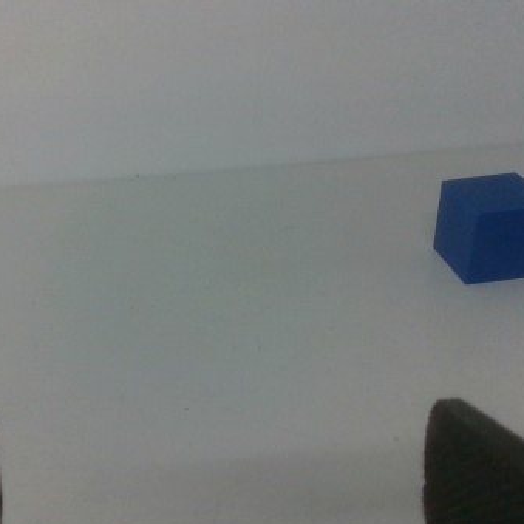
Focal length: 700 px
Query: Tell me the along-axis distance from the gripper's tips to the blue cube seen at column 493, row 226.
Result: 29.6 cm
